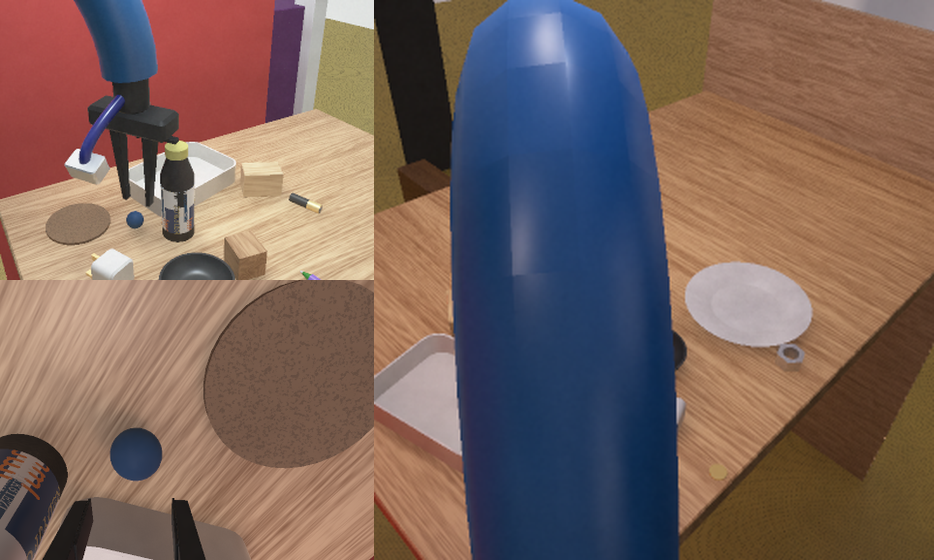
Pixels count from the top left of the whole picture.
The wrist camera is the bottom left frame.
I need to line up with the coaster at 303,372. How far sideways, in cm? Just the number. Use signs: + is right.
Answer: +7.8
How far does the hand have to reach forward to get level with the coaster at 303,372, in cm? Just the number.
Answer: 3.6
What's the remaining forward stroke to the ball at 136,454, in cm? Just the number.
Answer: 1.6
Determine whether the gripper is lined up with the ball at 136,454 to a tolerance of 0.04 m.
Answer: yes
